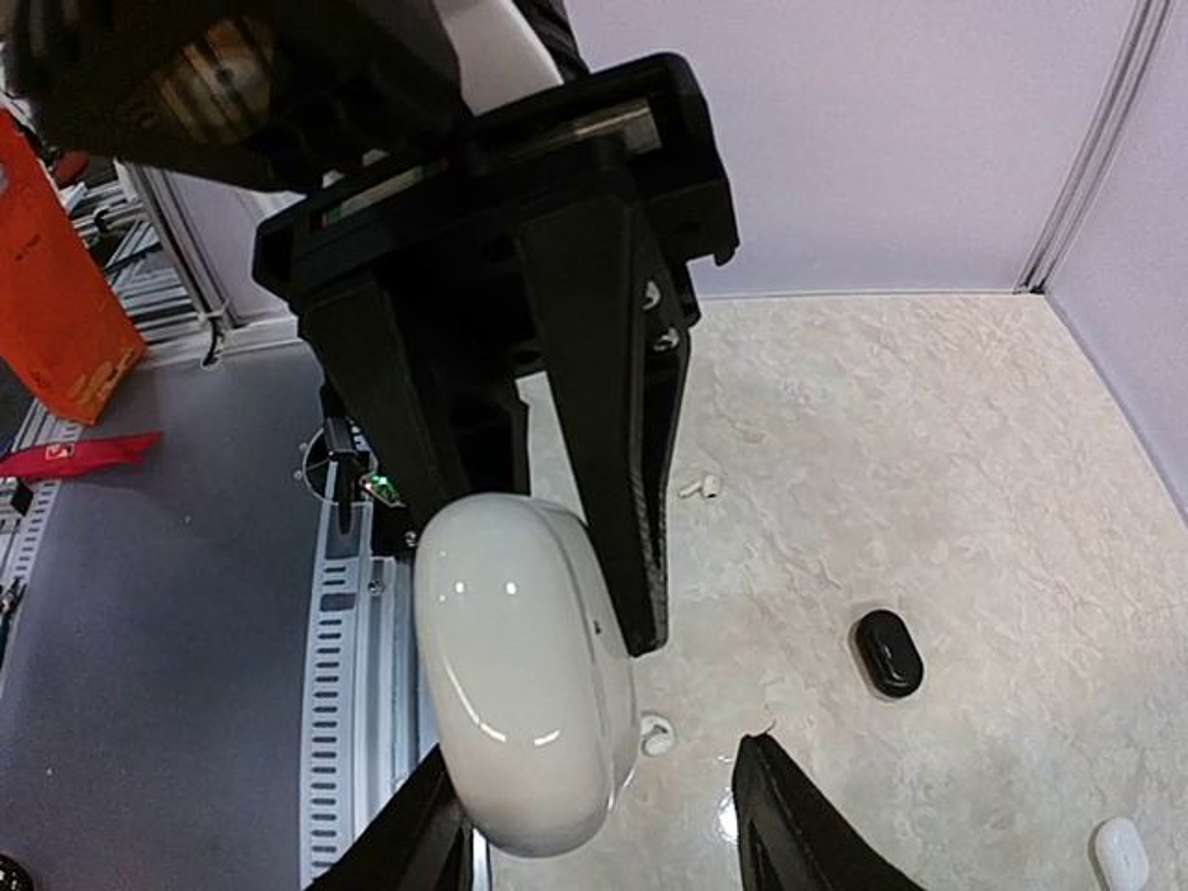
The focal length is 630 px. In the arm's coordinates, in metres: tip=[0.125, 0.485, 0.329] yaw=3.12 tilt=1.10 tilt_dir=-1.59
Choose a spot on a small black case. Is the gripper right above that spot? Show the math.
Small black case: pixel (888, 652)
Where the gripper would land: (604, 768)
Error right in the image ≈ 0.197 m
Error up in the image ≈ 0.110 m
Image right, in the arm's axes = (cos(yaw), sin(yaw)) = (cos(3.12), sin(3.12)) = (-1.000, 0.022)
Image up, in the arm's axes = (-sin(yaw), cos(yaw)) = (-0.022, -1.000)
Move = error right × image right + error up × image up = 0.197 × (-1.000, 0.022) + 0.110 × (-0.022, -1.000) = (-0.199, -0.106) m
Target = tip + move = (0.125, 0.485) + (-0.199, -0.106) = (-0.074, 0.379) m
Length of the move = √((-0.199)² + (-0.106)²) = 0.225 m
Lined up (within 0.02 m)? 0.225 ≥ 0.02, so no
